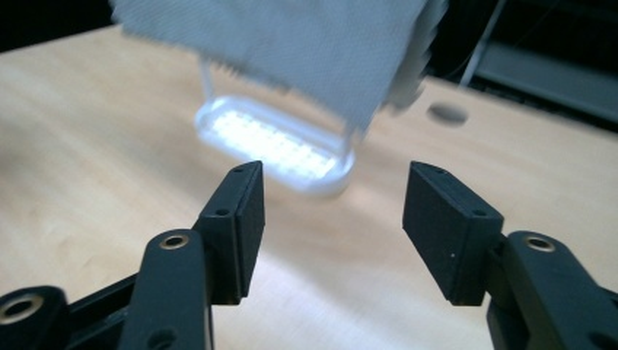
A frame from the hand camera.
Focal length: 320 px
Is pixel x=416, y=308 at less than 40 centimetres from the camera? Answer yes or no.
Yes

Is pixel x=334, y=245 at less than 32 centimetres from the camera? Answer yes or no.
Yes

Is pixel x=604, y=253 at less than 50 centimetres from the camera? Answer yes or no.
Yes

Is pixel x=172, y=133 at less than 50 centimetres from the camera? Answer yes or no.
Yes

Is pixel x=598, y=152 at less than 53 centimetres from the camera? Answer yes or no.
Yes

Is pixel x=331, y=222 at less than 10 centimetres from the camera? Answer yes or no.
No

